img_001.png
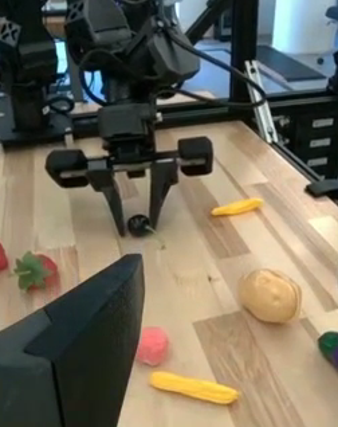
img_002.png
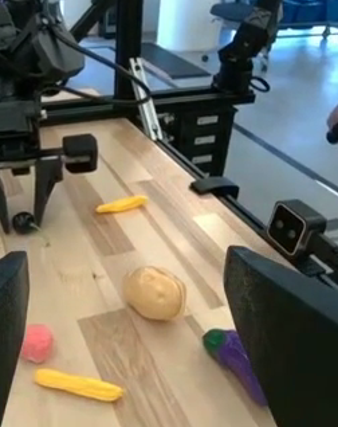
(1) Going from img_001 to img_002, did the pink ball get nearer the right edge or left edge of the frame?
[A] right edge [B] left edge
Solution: B
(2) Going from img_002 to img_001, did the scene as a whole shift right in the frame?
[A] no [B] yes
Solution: B
